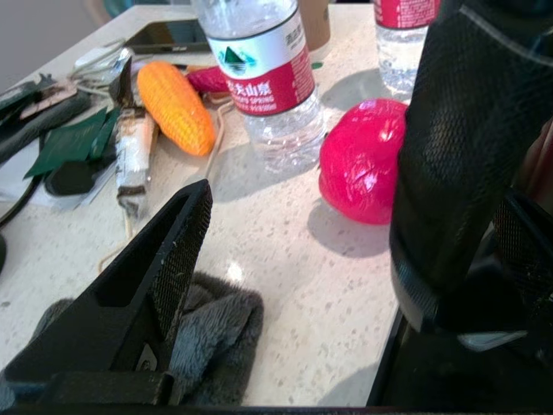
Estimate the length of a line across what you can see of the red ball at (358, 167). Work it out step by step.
Real size ~ 7.6 cm
Opposite edges: (350, 219), (369, 99)
Size in the image = sqrt((369 - 350)**2 + (219 - 99)**2) = 121 px
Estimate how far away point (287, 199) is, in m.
0.293
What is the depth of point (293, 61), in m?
0.246
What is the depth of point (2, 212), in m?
0.353
